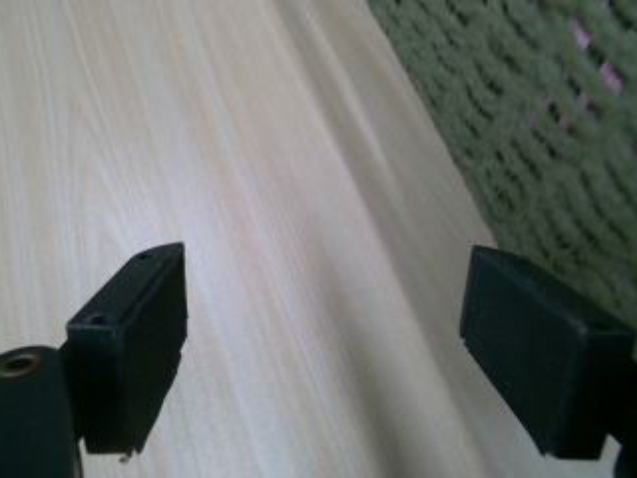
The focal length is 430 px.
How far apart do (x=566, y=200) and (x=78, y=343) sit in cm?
13.1

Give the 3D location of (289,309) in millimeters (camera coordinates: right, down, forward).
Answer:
(-13, 30, 183)

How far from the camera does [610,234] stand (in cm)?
12.0

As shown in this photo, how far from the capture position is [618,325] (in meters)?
0.07

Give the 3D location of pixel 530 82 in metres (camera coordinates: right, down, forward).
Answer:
(0.061, -0.045, 0.130)

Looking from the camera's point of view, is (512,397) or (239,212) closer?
(512,397)

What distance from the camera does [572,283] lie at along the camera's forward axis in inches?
5.58

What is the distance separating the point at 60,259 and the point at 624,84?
0.719ft

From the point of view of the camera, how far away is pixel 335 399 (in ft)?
0.56

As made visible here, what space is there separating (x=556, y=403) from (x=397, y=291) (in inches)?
4.25

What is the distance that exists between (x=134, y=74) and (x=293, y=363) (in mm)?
175

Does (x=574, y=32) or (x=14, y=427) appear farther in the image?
(x=574, y=32)

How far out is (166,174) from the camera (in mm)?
208

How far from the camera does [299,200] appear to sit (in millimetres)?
198

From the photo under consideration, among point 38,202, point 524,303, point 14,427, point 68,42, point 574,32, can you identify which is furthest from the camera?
point 68,42

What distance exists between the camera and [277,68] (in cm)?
22.0

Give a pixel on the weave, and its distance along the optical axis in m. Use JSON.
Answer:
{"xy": [576, 34], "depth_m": 0.109}

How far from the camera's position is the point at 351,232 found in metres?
0.19
